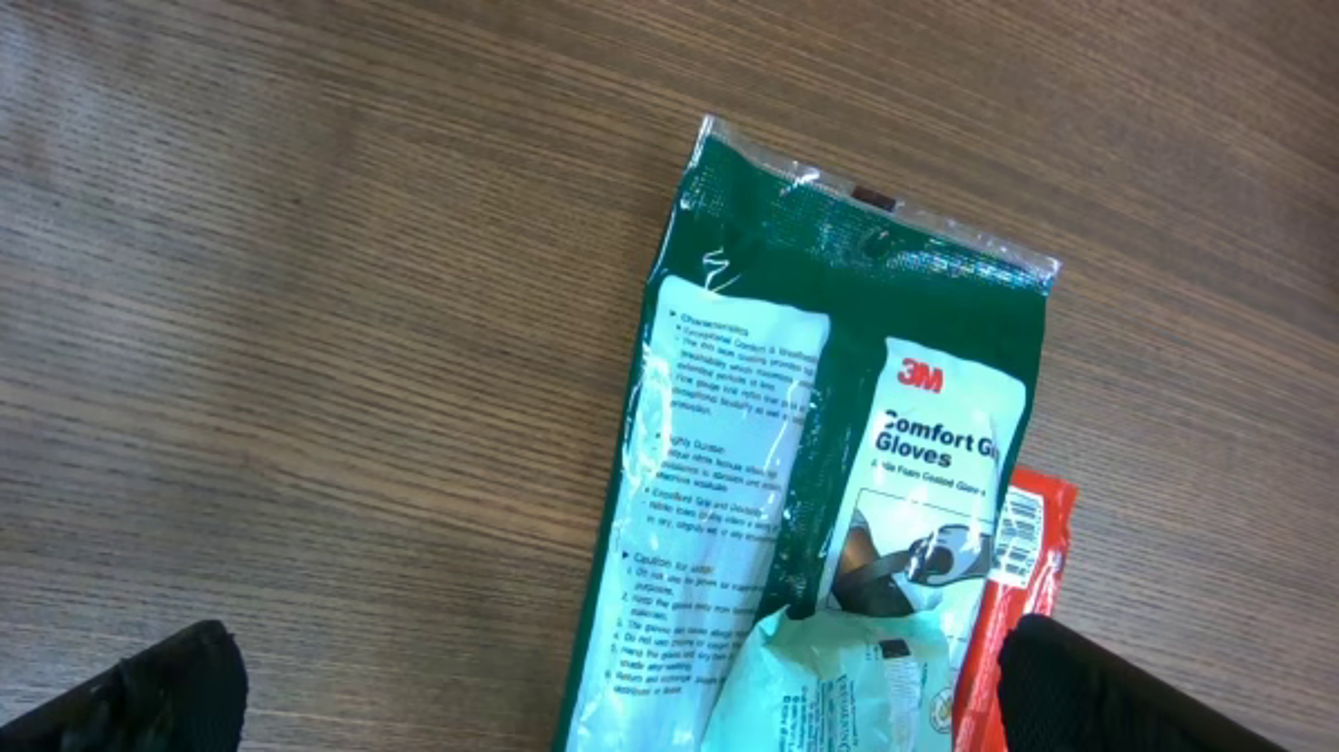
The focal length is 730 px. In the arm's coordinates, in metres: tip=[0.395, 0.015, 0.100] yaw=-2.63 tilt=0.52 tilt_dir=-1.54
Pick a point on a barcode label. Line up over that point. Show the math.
Barcode label: at (1022, 511)
Where the gripper would land: (520, 526)
Error right in the image ≈ 0.163 m
Error up in the image ≈ 0.000 m
Image right, in the arm's axes = (cos(yaw), sin(yaw)) = (cos(-2.63), sin(-2.63)) = (-0.872, -0.490)
Image up, in the arm's axes = (-sin(yaw), cos(yaw)) = (0.490, -0.872)
Move = error right × image right + error up × image up = 0.163 × (-0.872, -0.490) + 0.000 × (0.490, -0.872) = (-0.142, -0.080) m
Goal = tip + move = (0.395, 0.015) + (-0.142, -0.080) = (0.253, -0.065) m
Distance to move = √((-0.142)² + (-0.080)²) = 0.163 m
Lined up to begin with (within 0.02 m)? 0.163 ≥ 0.02, so no
